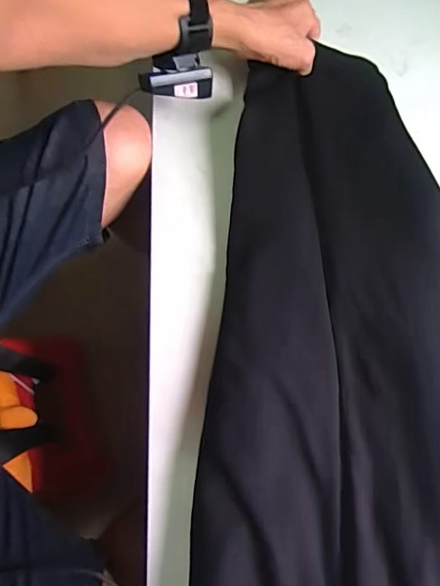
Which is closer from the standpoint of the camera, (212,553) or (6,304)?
(212,553)

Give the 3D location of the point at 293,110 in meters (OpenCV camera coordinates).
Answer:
(0.094, -0.205, 0.516)

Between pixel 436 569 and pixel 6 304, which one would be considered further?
pixel 6 304

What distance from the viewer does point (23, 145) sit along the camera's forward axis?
0.519 metres

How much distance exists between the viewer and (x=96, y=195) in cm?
52.8

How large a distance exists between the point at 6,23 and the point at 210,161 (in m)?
0.232

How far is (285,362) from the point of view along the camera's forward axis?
16.32 inches

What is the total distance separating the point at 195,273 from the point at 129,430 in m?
0.372

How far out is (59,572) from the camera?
0.421 metres

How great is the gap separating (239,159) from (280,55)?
0.115m

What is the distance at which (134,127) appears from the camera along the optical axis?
52.8cm

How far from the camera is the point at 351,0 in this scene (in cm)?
57.3

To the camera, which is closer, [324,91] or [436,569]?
[436,569]

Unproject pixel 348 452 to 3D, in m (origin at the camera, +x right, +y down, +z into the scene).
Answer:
(0.135, 0.164, 0.407)

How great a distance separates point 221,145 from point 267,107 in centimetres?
6.8

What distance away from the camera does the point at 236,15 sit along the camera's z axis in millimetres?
450

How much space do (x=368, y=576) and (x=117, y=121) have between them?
0.534 metres

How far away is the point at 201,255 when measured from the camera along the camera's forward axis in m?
0.509

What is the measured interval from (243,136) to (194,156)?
0.061 meters

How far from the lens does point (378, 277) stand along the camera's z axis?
1.452ft

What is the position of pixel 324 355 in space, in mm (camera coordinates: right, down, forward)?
(108, 65, 408)
